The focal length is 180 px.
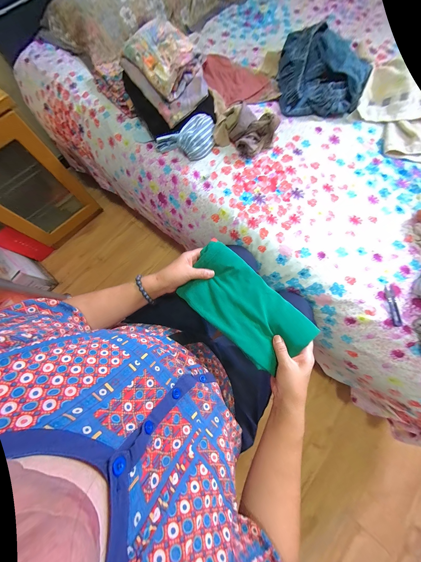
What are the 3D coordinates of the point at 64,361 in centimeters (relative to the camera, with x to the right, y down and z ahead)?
(-17.1, 9.4, 21.5)

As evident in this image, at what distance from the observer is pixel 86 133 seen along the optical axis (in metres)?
0.701

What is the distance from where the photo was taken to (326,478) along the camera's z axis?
0.766 metres

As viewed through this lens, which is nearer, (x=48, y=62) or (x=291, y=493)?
(x=291, y=493)

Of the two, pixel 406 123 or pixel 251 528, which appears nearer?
pixel 251 528

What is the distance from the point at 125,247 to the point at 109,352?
908 millimetres

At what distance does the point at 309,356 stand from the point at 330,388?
73.8cm

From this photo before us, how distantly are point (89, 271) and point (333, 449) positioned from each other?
4.760 feet

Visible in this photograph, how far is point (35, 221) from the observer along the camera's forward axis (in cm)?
90.5

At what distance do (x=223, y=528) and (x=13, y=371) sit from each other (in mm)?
273

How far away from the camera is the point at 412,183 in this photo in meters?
0.518

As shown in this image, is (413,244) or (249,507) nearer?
(249,507)

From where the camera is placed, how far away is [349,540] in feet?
2.344

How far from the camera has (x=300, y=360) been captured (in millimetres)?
323

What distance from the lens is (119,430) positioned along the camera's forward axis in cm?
19.4

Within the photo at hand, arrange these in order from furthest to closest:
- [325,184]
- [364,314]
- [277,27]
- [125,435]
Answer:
[277,27]
[325,184]
[364,314]
[125,435]

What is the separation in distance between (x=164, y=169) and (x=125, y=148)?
7.27 inches

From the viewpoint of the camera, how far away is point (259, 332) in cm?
35.6

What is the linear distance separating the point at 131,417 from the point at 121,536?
0.084 m

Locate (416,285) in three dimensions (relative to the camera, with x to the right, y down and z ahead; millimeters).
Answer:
(519, 11, 463)

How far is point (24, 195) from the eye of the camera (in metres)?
0.789

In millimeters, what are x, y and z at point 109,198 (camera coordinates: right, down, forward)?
(-625, -506, 1132)

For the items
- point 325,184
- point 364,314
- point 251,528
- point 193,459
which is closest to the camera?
point 193,459
